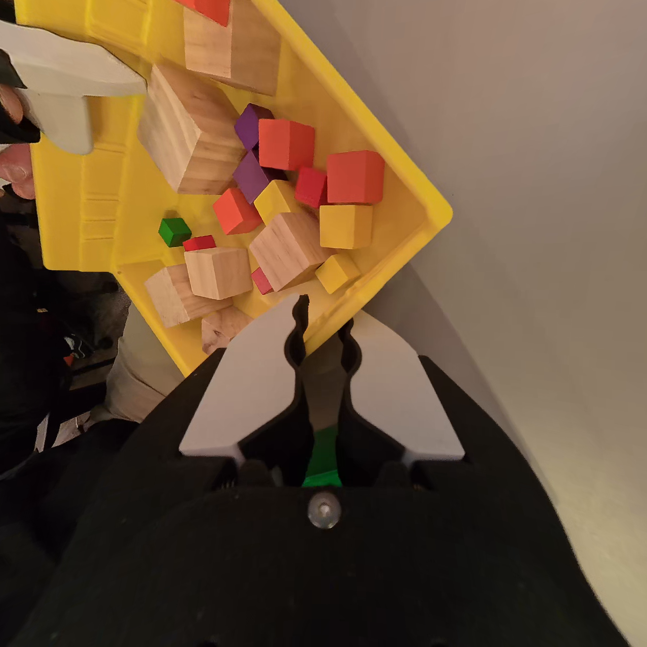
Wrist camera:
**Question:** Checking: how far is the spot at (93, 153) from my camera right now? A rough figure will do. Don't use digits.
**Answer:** nineteen centimetres

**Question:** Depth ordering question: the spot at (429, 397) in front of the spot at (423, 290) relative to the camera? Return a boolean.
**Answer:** true

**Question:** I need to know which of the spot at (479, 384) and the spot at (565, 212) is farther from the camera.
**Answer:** the spot at (479, 384)

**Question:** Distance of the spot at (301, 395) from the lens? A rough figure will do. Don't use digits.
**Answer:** eight centimetres

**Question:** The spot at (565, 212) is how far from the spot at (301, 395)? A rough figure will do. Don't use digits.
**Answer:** twenty centimetres

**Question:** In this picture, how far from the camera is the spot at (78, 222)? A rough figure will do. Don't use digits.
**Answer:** twenty-one centimetres

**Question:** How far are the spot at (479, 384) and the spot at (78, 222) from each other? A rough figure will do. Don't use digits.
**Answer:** thirty-four centimetres

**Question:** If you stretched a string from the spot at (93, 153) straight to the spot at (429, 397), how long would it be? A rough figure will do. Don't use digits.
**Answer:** twenty-six centimetres

